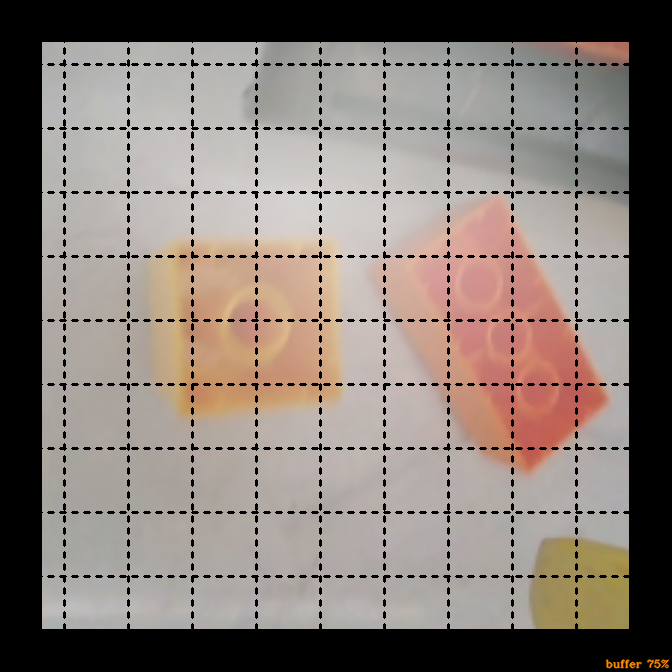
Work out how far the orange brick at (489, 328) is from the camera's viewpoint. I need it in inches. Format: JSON {"result_in": 6.2}
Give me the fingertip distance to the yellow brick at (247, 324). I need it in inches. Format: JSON {"result_in": 1.9}
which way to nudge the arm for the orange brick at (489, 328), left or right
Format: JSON {"result": "right"}
